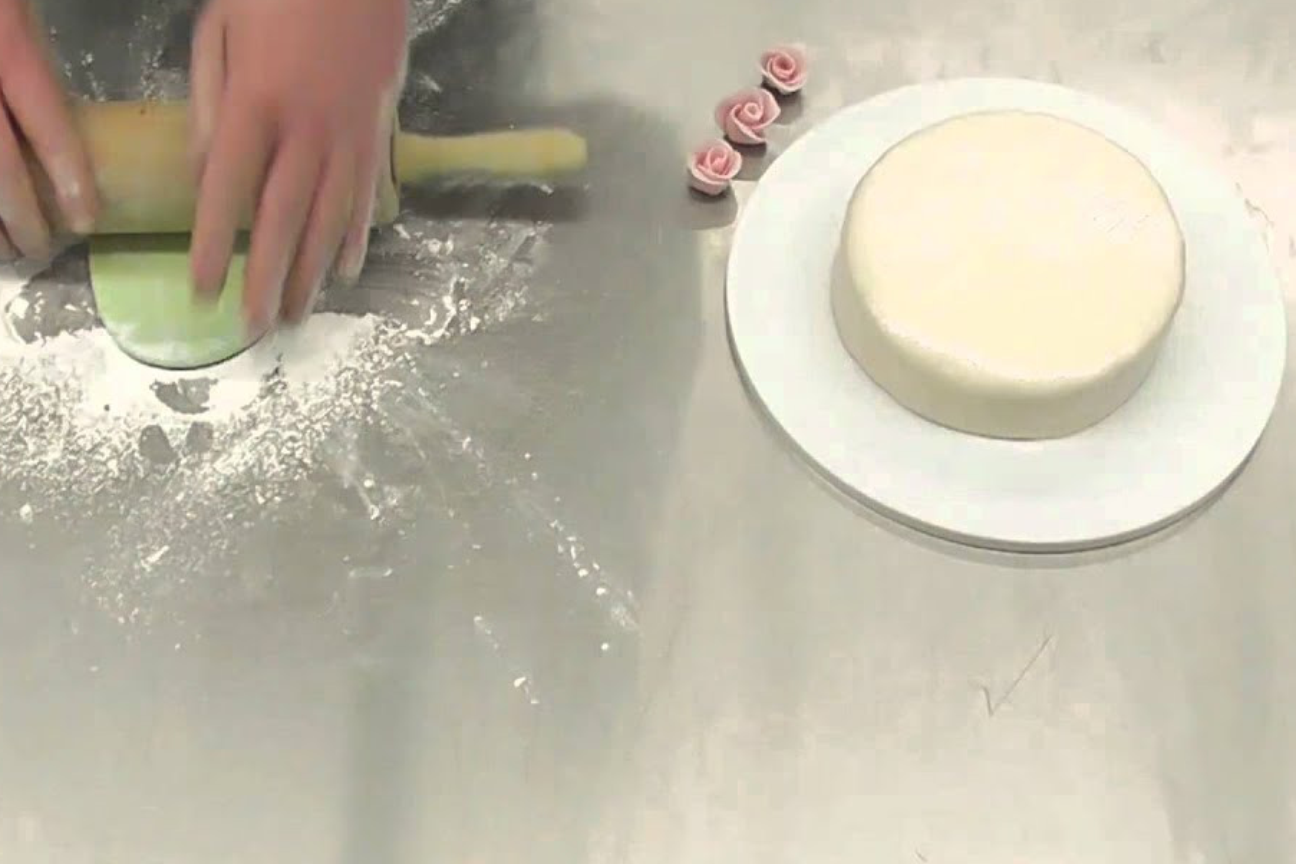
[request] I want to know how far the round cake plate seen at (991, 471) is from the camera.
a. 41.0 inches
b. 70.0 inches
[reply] a.
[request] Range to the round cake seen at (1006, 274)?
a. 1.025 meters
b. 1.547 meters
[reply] a.
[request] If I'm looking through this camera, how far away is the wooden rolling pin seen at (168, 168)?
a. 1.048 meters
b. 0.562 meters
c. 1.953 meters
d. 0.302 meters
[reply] a.
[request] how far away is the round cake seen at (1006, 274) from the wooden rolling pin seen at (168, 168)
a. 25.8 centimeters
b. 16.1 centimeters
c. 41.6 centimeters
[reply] c.
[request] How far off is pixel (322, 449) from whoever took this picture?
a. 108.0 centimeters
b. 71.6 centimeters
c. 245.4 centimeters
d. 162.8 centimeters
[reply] a.
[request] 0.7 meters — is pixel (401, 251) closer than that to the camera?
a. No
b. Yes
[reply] a.
